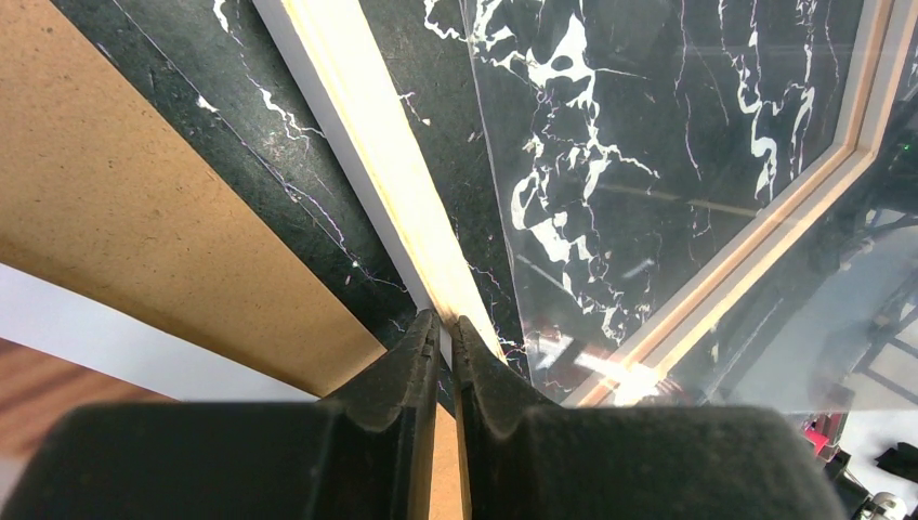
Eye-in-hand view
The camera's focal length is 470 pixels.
how far ahead of the gripper tips is the pane located at <660, 103> along its axis
Options: 0.9 inches | 0.5 inches | 3.8 inches | 1.9 inches
=> 3.8 inches
Which way is the pane located at <660, 103> from the fingertips, left or right, and how far?
Options: 3.6 inches to the right | 3.6 inches to the left
=> 3.6 inches to the right
